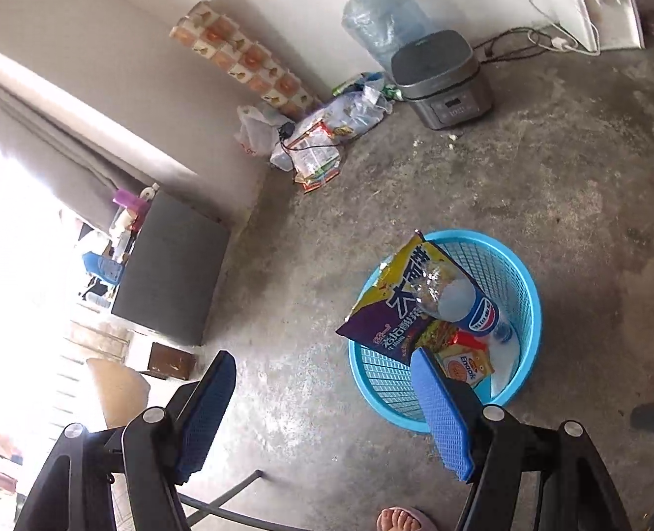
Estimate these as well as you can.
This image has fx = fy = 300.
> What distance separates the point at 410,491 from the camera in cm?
42.3
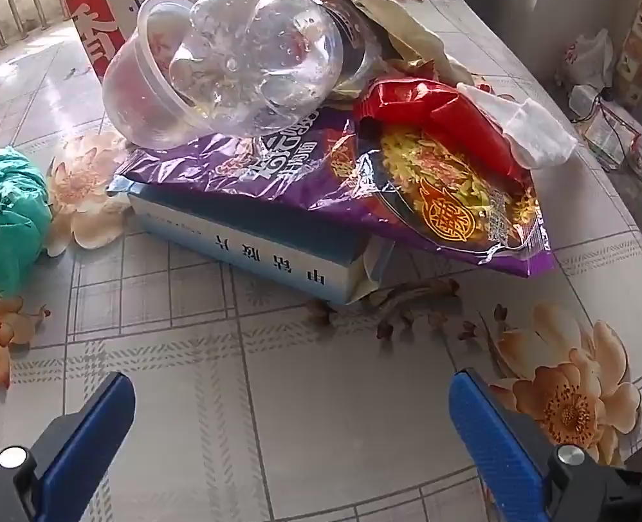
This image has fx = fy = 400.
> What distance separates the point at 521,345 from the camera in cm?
18.9
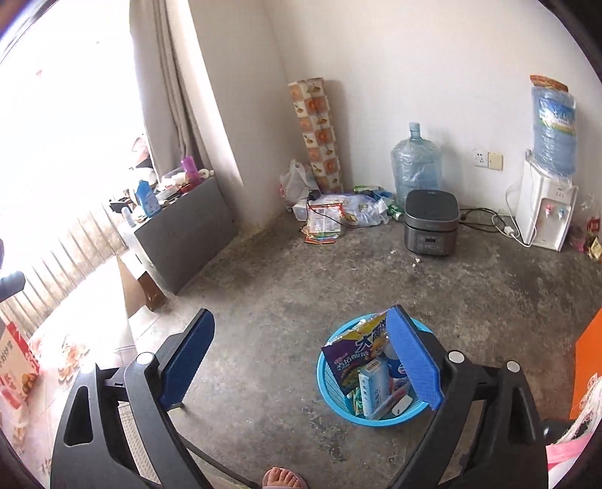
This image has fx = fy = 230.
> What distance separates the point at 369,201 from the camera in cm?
120.0
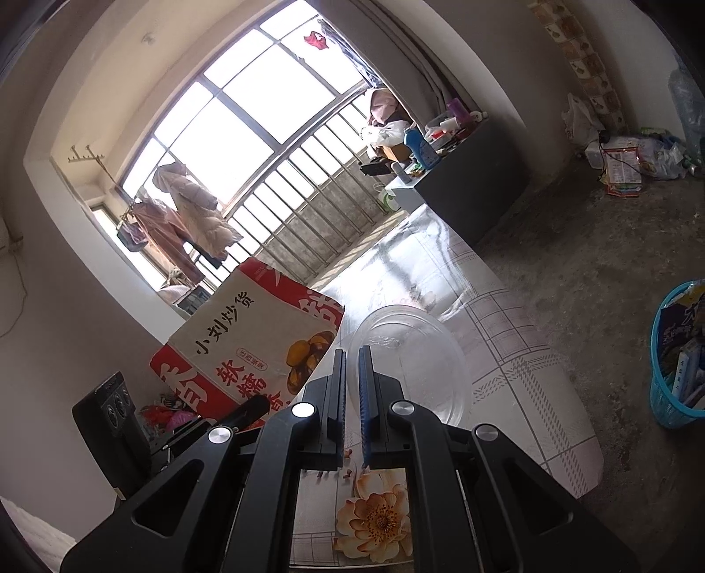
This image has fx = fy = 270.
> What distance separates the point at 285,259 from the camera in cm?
257.7
